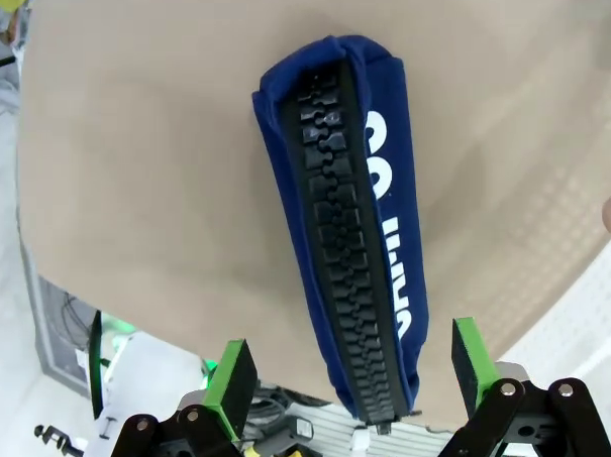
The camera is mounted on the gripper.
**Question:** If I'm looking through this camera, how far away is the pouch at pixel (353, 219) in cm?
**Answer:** 11.6 centimetres

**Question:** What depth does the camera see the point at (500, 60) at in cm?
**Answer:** 16.2 centimetres

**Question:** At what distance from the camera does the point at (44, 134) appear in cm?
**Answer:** 21.4 centimetres

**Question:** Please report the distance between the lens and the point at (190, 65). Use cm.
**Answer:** 18.4 centimetres

